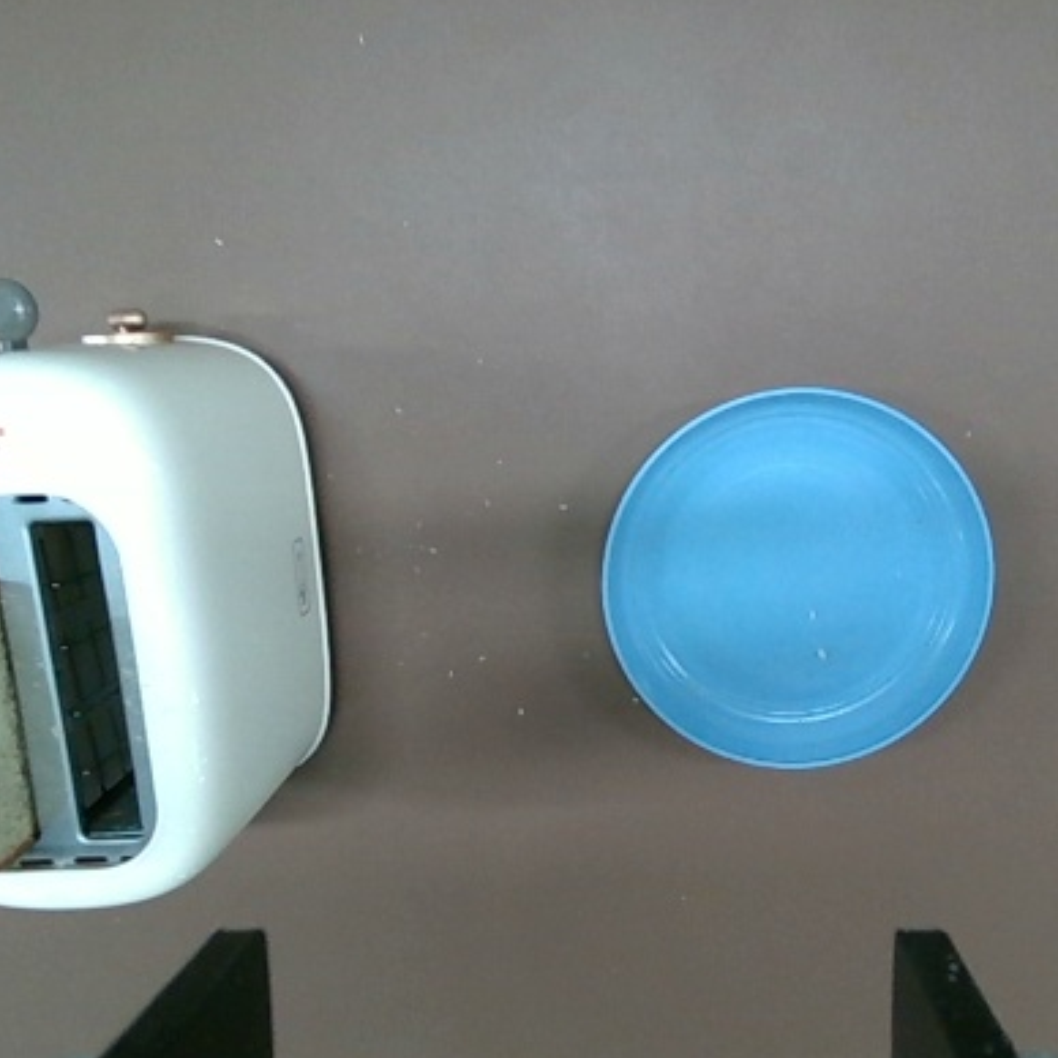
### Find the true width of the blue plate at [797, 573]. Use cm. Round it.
approx. 20 centimeters

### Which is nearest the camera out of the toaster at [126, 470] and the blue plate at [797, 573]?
the toaster

